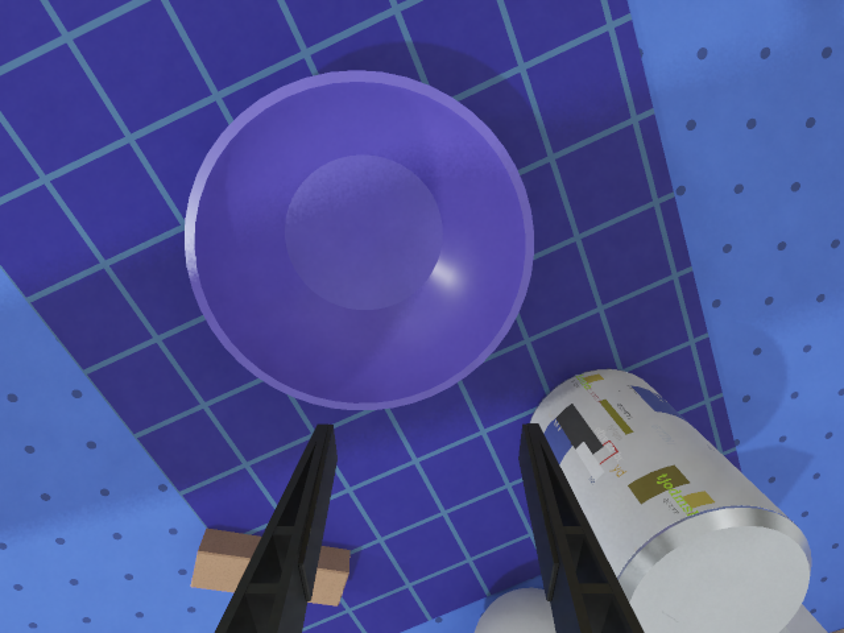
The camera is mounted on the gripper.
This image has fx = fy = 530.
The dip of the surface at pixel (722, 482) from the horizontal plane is 90 degrees.
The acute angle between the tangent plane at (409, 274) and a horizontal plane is 0 degrees.
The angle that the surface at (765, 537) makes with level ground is 0 degrees.
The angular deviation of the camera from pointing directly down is 22 degrees.
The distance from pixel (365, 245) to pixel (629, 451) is 5.5 inches.
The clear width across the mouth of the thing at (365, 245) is 4.8 inches.
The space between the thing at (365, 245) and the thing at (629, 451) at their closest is 2.3 inches.
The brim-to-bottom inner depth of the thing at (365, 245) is 1.6 inches.
